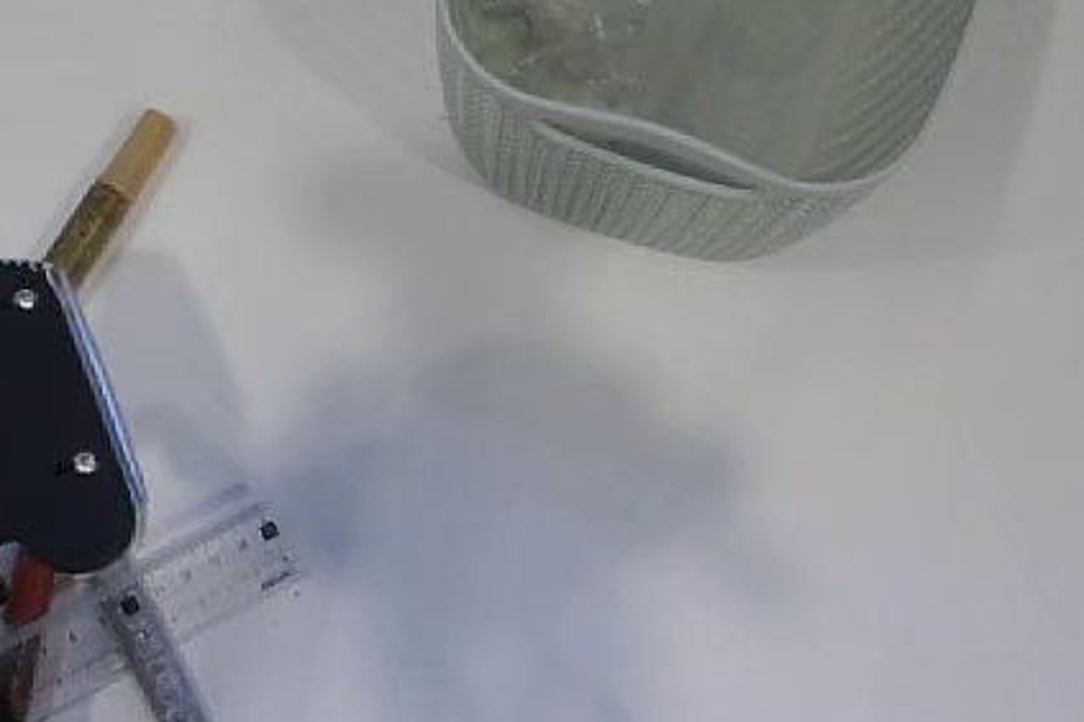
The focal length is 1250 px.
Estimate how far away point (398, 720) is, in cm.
41.2
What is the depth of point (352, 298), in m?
0.44
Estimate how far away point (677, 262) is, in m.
0.45
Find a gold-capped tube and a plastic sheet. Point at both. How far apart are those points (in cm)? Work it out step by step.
Gold-capped tube: pixel (111, 185), depth ≈ 42.8 cm
Plastic sheet: pixel (565, 8), depth ≈ 42.5 cm
Difference across the image ≈ 16.4 cm
Depth difference = 42.8 − 42.5 = 0.3 cm
Straight-line distance = √(difference across the image² + depth difference²) = √(16.4² + 0.3²) = 16.4 cm
